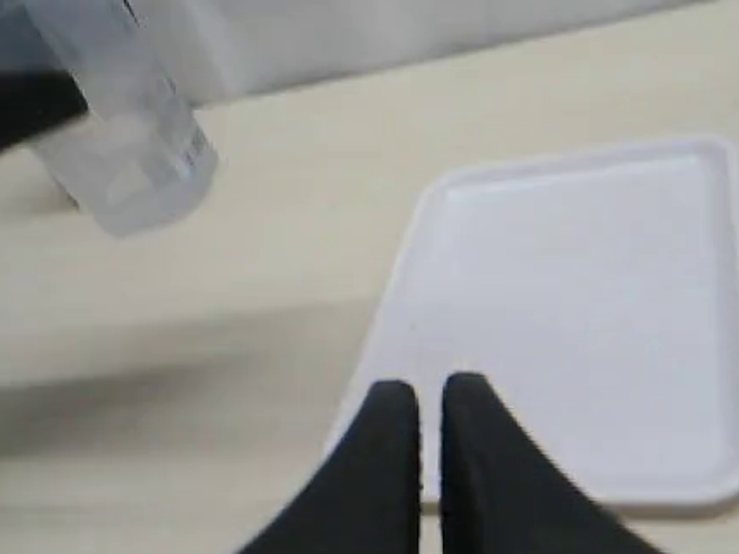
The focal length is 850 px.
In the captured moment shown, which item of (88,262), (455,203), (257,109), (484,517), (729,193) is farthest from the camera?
(257,109)

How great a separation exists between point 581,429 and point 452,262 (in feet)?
0.520

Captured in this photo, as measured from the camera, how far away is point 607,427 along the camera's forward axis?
1.255 ft

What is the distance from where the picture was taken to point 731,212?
0.459m

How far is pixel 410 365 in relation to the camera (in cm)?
45.7

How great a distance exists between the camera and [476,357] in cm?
44.6

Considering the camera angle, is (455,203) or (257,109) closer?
(455,203)

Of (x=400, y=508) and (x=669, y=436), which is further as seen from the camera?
(x=669, y=436)

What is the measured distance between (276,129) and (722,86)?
37.4cm

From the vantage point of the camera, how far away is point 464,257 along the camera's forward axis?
517 millimetres

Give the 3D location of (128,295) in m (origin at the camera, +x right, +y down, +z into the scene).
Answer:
(-0.171, 0.013, 0.611)

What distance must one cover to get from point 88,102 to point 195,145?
0.056 meters

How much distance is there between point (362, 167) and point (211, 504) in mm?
306

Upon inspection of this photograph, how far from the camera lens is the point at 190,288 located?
0.593 meters

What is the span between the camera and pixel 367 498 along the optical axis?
0.083 metres

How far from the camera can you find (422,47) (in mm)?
777

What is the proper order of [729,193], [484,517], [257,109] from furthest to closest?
[257,109]
[729,193]
[484,517]

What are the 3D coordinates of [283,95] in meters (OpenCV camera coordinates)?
(-0.083, -0.175, 0.815)

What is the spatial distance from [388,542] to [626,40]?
67.0 centimetres

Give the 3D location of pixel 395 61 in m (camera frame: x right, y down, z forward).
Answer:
(0.024, -0.204, 0.794)

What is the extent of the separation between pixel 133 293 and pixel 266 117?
0.249 m

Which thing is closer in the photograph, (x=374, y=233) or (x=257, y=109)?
(x=374, y=233)

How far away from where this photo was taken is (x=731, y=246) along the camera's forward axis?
444 mm
